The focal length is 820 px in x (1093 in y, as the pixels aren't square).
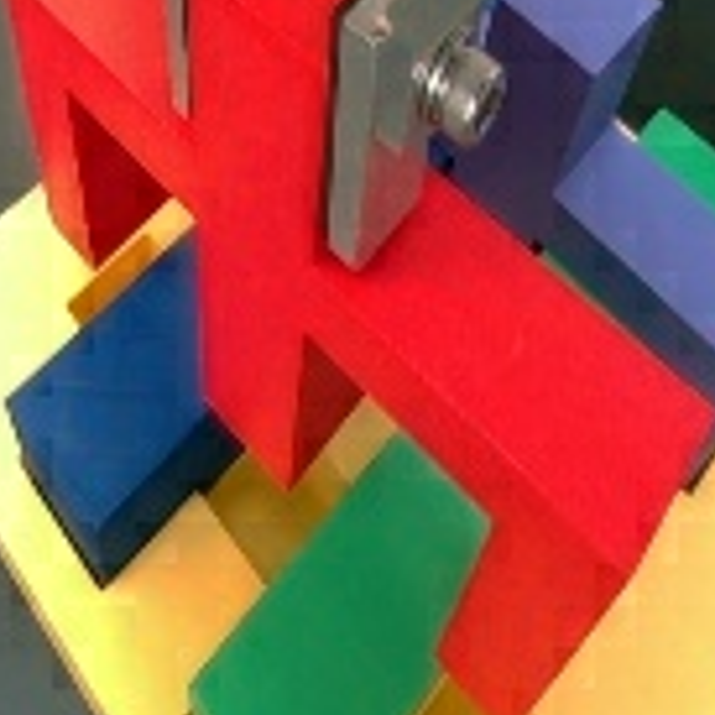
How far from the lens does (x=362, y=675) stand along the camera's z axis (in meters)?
0.19

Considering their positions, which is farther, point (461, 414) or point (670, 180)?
point (670, 180)

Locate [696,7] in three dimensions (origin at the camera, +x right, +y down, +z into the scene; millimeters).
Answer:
(140, -109, 354)

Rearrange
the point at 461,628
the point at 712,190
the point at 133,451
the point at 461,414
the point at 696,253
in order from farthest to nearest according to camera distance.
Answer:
the point at 712,190 > the point at 696,253 > the point at 133,451 > the point at 461,628 > the point at 461,414

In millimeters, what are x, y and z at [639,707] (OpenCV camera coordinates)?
(71, 67, 221)

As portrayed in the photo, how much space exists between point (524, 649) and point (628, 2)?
12.6 cm

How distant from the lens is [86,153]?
19.5 centimetres

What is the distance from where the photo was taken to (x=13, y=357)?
0.23 meters

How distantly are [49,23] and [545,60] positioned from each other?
0.12 metres

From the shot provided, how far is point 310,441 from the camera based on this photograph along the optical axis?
19.4 cm

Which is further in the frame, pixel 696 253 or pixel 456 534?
pixel 696 253

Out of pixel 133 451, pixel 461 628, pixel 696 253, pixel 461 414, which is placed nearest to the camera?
pixel 461 414

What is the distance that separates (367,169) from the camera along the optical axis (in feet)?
0.41

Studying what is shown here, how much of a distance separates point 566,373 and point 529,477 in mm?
17

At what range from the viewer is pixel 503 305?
147mm

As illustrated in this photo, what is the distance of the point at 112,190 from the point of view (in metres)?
0.21

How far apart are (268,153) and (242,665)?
9.0cm

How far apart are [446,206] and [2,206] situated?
0.23m

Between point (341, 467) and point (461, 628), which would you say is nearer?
point (461, 628)

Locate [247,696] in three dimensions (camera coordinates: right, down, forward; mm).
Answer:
(-24, 56, 180)

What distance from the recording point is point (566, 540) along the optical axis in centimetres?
13.4

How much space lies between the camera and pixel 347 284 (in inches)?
5.72

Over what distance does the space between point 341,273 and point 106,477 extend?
0.272ft
